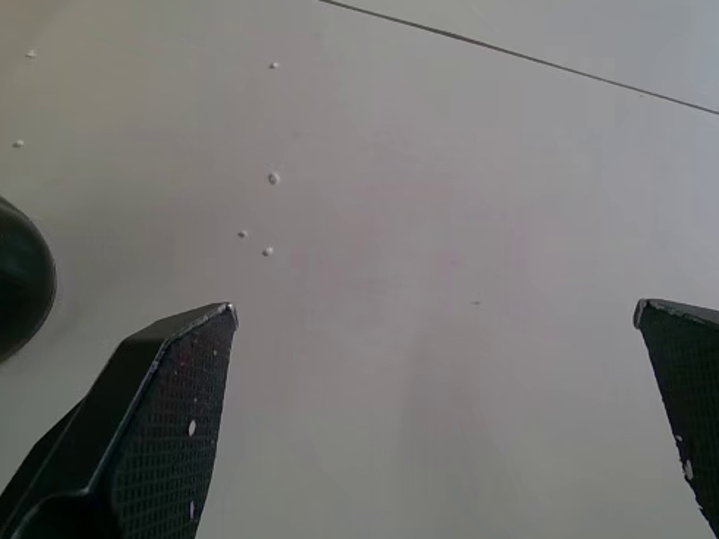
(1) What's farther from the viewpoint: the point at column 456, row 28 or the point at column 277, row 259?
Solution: Probably the point at column 456, row 28.
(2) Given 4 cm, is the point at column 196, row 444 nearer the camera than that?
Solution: no
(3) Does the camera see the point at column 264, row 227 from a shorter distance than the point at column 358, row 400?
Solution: no
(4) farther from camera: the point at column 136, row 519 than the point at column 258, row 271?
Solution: no
